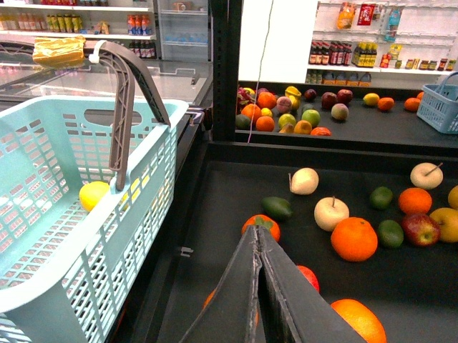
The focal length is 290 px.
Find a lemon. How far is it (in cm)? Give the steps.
Position in the image: (94, 195)
Edges: (81, 204), (103, 181)
Span in the image = √((103 - 81)² + (204 - 181)²) = 32 px
Real span ≈ 5.4 cm
Depth = focal length · real span / span in the image = 290 · 5.4 / 32 = 48.9 cm
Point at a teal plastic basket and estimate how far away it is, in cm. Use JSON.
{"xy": [43, 136], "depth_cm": 49.9}
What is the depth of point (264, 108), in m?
1.37
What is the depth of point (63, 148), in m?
0.53
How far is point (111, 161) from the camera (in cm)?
25.8
